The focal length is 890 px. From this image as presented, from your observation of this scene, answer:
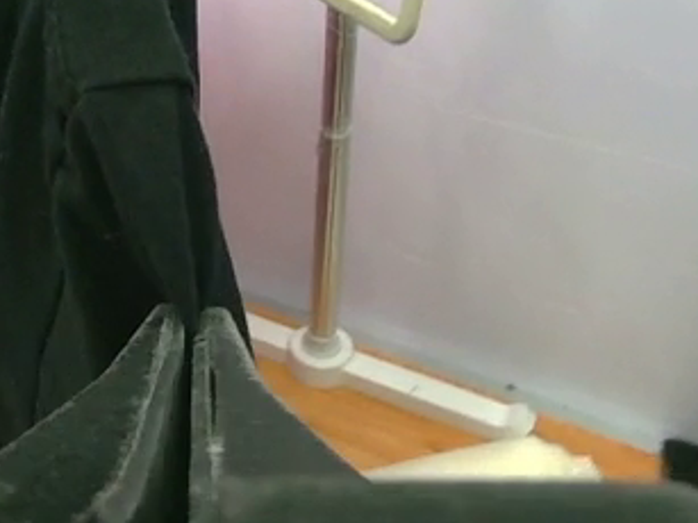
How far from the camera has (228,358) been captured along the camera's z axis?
11.7 cm

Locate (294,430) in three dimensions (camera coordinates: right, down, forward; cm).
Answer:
(-0.6, 1.8, 9.3)

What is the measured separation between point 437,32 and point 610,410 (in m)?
0.36

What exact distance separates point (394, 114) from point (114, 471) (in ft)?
2.28

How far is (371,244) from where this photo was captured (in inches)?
32.80

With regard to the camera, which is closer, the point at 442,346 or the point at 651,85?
the point at 651,85

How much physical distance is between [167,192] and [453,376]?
2.407 feet

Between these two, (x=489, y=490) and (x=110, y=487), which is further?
(x=110, y=487)

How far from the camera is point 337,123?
626 mm

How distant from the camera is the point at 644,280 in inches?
29.28

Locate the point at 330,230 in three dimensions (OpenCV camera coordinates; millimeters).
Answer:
(-16, -24, 692)

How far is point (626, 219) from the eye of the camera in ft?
2.37

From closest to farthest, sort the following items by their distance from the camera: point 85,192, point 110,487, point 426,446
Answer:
point 110,487, point 85,192, point 426,446

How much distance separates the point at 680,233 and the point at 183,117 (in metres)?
0.63

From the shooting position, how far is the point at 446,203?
0.78 m

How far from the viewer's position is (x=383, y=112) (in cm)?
76.2

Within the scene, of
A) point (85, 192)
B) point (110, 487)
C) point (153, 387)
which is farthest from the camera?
point (85, 192)

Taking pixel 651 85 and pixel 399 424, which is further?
pixel 399 424

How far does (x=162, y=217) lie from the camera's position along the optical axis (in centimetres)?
14.1

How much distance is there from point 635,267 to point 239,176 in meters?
0.36

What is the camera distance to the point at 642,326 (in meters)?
0.76

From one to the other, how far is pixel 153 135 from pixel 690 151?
607 mm

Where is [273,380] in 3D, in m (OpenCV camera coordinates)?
(-0.068, 0.105, 0.786)
